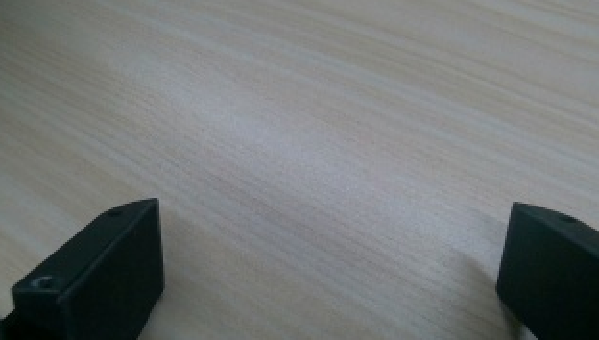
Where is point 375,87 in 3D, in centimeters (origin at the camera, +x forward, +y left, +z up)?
(14.0, -2.5, 2.7)

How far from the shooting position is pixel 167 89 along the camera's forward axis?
0.450 ft

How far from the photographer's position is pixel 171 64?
0.14 metres

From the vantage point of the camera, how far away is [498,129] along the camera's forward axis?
13.2 centimetres

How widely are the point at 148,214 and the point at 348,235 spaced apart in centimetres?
5.5

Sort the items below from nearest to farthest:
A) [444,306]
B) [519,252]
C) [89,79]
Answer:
[519,252] < [444,306] < [89,79]

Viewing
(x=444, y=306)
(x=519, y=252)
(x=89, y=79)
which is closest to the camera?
(x=519, y=252)

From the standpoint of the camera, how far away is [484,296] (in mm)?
107

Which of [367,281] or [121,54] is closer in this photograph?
[367,281]

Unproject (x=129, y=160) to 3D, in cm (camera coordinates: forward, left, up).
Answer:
(12.4, 5.1, 0.3)

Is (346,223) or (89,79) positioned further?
(89,79)

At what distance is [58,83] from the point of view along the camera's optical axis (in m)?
0.14

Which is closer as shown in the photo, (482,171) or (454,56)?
(482,171)

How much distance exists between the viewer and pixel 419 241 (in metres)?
0.11

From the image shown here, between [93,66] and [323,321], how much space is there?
11.3 centimetres

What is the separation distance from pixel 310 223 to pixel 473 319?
48mm

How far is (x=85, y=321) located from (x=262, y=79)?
0.321ft

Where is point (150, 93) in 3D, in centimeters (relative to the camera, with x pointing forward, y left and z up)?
(13.7, 4.9, 2.5)

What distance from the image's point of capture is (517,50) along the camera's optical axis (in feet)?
0.49

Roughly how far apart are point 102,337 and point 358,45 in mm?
121

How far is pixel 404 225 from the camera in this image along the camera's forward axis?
0.12 m

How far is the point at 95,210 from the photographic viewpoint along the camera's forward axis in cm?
11.7

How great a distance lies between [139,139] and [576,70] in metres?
0.15
